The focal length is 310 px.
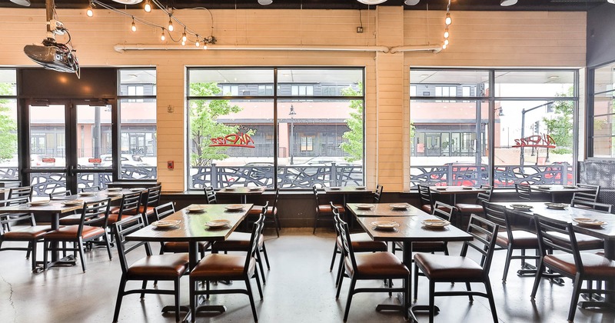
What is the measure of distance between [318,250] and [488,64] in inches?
204

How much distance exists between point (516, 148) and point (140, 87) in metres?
8.06

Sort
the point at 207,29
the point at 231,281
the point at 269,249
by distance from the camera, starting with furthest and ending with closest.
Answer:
the point at 207,29 → the point at 269,249 → the point at 231,281

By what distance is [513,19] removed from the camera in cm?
645

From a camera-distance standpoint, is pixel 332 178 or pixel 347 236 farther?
pixel 332 178

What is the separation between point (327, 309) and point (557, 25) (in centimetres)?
740

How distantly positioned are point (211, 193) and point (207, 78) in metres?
2.52

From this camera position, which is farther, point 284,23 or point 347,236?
point 284,23

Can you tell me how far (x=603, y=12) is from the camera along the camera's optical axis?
6078 mm

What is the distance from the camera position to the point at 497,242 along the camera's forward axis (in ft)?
12.0

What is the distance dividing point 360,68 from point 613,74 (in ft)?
15.8

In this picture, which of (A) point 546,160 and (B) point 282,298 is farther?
(A) point 546,160

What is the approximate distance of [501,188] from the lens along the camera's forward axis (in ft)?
21.8

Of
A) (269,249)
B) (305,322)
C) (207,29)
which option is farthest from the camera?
(207,29)

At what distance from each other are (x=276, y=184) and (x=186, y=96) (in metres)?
2.59

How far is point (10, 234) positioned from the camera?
3910 millimetres

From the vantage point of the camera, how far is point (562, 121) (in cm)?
669

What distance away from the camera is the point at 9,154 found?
6.55 metres

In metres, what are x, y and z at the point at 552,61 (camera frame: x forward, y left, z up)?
(6.48, -5.08, 2.07)

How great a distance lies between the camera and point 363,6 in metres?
6.31

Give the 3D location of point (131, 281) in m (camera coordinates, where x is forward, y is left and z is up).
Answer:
(3.64, 2.06, -1.40)

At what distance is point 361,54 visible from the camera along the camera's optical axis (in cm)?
639

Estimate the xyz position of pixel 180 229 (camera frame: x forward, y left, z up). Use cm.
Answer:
(289, 118, -63)
